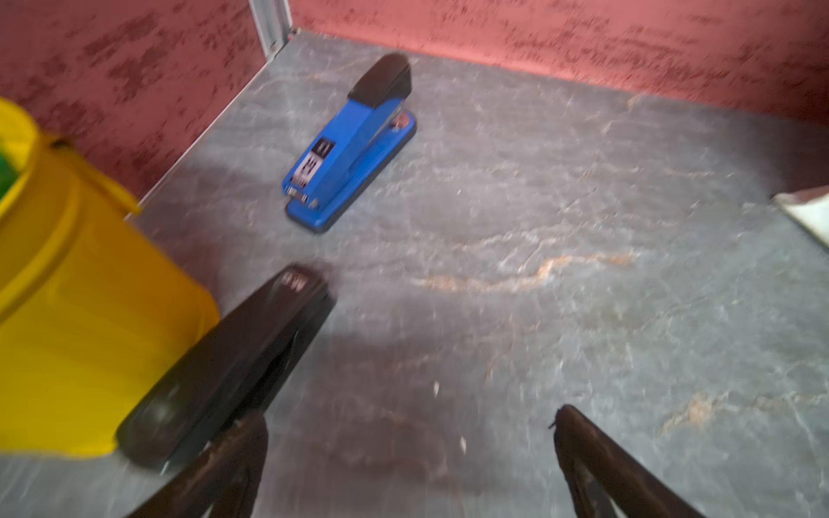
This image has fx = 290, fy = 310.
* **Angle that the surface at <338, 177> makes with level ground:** 89 deg
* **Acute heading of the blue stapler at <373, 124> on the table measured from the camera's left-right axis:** 60 deg
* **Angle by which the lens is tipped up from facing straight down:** 33 deg
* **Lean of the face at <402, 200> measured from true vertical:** 90 deg
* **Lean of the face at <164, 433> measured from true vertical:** 80 deg
